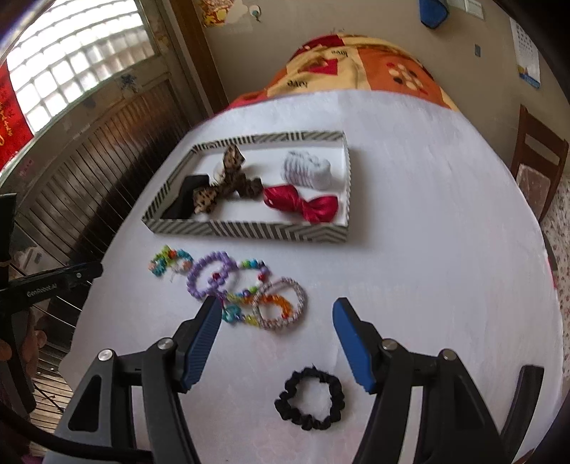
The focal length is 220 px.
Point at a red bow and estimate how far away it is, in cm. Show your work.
Position in the image: (281, 197)
Edges: (263, 194), (336, 212)
Apparent span = sqrt((336 - 263)^2 + (212 - 194)^2) = 75 px
Actual span ≈ 10.2 cm
Depth = focal length * actual span / apparent span = 220 * 10.2 / 75 = 29.9 cm
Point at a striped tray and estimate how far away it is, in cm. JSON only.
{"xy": [264, 152], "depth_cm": 41.1}
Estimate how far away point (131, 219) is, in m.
0.39
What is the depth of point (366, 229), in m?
0.27
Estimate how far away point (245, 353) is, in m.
0.21
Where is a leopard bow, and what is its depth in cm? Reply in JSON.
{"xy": [234, 181], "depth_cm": 33.5}
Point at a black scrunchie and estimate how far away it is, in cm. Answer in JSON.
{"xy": [307, 422], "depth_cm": 14.9}
